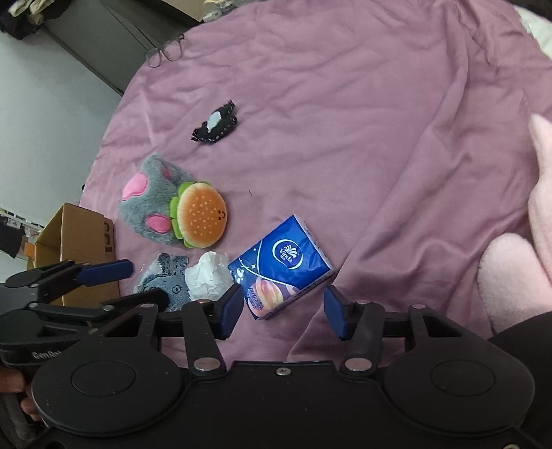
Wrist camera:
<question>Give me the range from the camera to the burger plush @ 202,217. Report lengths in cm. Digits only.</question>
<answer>22.0</answer>
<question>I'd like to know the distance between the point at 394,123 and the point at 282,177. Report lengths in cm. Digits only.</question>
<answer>11.6</answer>
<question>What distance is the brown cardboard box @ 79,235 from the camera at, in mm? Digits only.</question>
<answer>267</answer>
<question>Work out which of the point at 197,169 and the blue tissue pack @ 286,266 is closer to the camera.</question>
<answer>blue tissue pack @ 286,266</answer>
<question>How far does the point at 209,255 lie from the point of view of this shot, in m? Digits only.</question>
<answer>0.215</answer>
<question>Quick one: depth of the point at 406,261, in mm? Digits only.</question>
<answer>162</answer>
